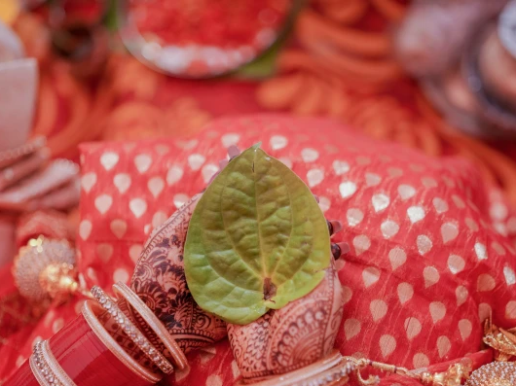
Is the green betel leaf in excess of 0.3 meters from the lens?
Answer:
yes
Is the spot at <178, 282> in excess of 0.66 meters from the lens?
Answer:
no
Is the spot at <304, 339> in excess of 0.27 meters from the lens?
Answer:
yes
